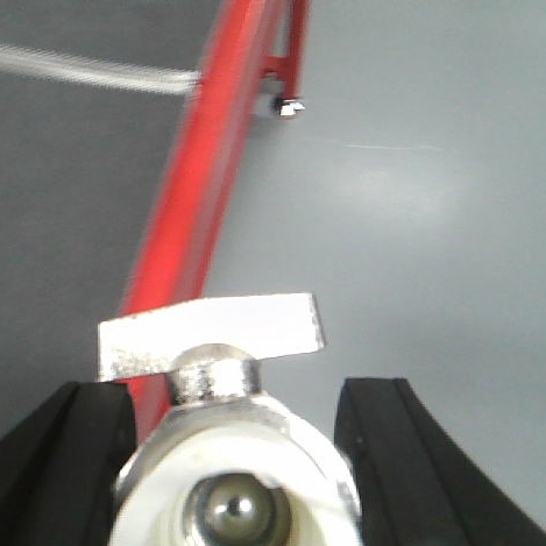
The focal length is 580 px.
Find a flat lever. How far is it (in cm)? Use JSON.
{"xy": [211, 335], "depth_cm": 13.2}
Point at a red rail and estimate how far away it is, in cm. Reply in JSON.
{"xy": [195, 198], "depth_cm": 49.8}
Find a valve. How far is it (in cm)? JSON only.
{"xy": [234, 472], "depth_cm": 10.2}
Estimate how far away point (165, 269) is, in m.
0.463
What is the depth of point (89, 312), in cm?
44.6
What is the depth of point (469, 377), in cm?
126.3
